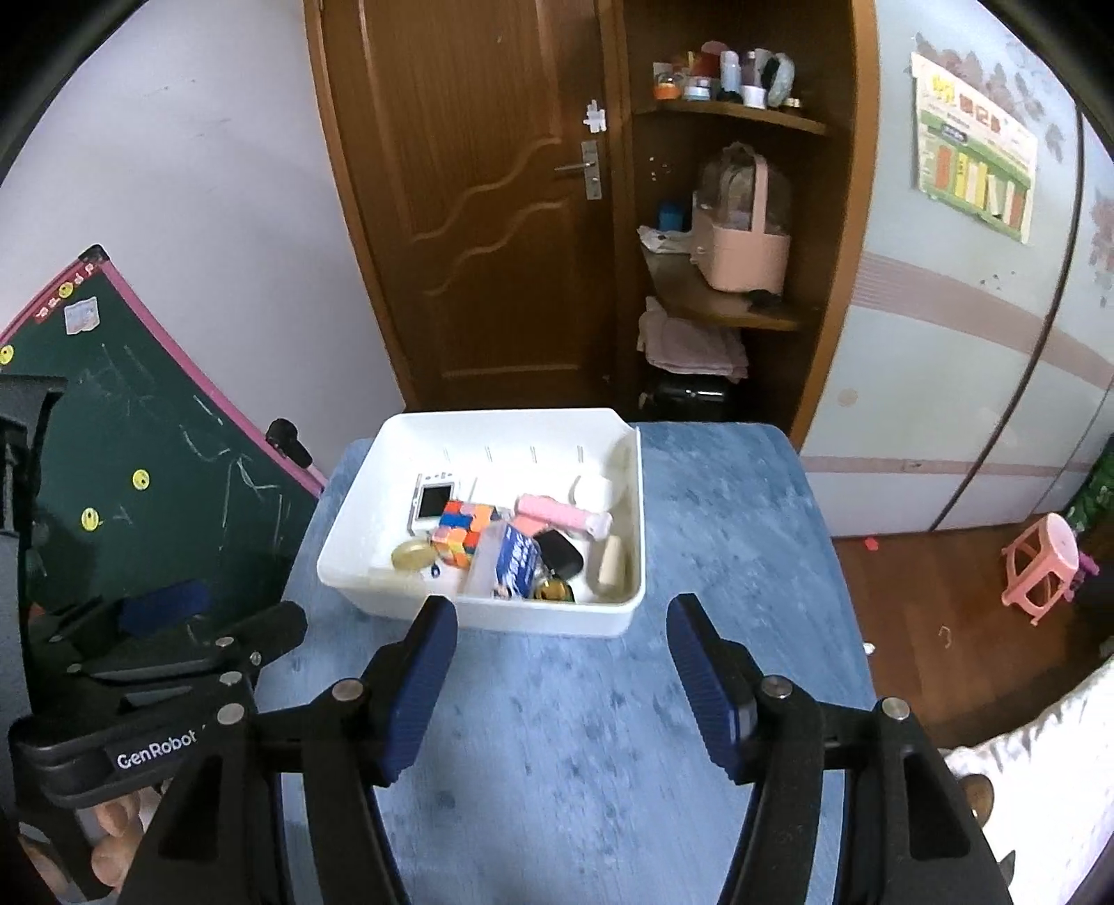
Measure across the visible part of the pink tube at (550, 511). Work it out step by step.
Physical span ≈ 10.2 cm
Endpoints: (517, 503), (610, 528)
Span in pixels = √((610 - 517)² + (528 - 503)²) = 96 px
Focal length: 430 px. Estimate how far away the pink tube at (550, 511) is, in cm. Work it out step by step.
Distance = focal length · physical span / span in pixels = 430 · 10.2 / 96 = 45.7 cm
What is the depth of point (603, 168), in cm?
92.2
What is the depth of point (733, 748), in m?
0.065
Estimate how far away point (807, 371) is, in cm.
70.7
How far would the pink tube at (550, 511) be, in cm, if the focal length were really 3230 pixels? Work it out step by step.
Distance = focal length · physical span / span in pixels = 3230 · 10.2 / 96 = 343.2 cm
